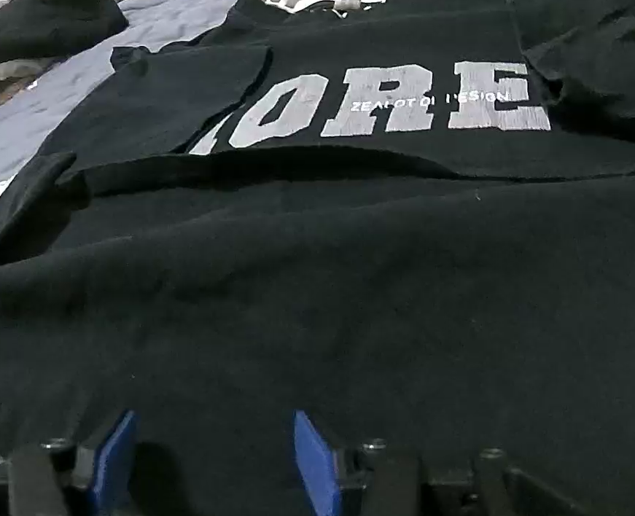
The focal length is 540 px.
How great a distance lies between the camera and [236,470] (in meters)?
0.14

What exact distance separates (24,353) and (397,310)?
0.13 metres

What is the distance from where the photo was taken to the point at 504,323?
0.478 feet

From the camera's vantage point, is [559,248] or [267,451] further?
[559,248]

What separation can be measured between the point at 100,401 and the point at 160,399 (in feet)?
0.07

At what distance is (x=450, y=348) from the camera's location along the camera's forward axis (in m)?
0.14

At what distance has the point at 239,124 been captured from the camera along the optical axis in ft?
1.05

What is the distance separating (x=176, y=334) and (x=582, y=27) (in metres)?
0.28

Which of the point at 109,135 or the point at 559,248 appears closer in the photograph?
the point at 559,248

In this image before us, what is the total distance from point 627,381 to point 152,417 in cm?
13.7

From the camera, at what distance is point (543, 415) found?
0.13 metres

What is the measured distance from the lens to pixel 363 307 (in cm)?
15.3

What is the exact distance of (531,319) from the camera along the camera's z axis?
14.7 centimetres

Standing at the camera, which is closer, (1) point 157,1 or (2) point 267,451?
(2) point 267,451

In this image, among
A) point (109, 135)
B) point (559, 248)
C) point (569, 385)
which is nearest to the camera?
point (569, 385)

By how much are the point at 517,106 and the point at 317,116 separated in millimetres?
109

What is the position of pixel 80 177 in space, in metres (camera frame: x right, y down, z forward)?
(-0.131, -0.047, 0.281)

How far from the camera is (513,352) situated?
0.461 feet

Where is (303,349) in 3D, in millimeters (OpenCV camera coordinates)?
(-4, 26, 152)

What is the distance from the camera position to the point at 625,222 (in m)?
0.16

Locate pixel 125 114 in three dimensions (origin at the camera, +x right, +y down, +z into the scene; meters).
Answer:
(-0.134, -0.104, 0.361)

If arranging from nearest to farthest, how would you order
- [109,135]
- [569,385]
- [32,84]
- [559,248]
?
[569,385]
[559,248]
[109,135]
[32,84]

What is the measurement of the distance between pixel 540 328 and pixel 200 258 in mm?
105
